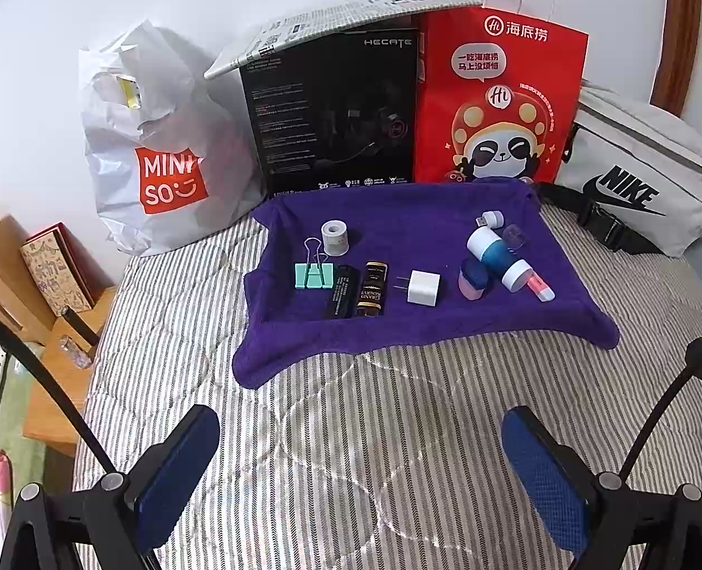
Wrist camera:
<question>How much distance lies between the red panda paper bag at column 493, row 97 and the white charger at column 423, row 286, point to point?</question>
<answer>Approximately 272 millimeters.</answer>
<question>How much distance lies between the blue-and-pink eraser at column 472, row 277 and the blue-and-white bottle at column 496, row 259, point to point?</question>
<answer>Approximately 44 millimeters.</answer>
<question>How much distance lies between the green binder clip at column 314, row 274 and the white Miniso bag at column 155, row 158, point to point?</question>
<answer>Approximately 233 millimeters.</answer>
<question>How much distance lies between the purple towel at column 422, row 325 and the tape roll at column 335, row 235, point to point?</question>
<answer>Approximately 146 millimeters.</answer>
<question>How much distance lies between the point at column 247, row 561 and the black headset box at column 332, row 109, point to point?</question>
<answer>Approximately 478 millimeters.</answer>
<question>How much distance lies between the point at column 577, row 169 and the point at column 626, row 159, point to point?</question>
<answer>Approximately 87 millimeters.</answer>
